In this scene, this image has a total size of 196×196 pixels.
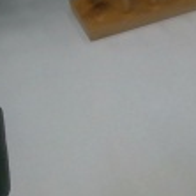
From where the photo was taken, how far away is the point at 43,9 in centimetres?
45.3

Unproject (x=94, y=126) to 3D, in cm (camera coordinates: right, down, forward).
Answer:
(-0.2, 2.3, 31.1)

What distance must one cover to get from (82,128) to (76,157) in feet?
0.099

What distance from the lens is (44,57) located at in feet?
1.267

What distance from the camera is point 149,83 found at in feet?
1.109

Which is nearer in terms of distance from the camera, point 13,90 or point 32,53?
point 13,90

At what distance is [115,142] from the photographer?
0.971 feet

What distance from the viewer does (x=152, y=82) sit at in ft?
1.115

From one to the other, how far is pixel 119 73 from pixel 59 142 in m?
0.090

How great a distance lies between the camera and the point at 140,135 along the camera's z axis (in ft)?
0.975

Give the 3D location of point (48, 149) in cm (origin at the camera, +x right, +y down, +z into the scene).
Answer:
(-3.6, 3.9, 30.1)

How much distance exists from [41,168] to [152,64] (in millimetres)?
142

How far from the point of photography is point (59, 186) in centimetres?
27.5

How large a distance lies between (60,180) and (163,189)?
73mm

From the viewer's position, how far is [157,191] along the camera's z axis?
0.259 m

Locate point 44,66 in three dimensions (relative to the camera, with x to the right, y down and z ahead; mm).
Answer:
(-49, -30, 377)

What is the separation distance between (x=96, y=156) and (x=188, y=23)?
18.9cm

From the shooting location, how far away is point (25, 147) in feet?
1.004

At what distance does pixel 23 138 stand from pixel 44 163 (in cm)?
3.3
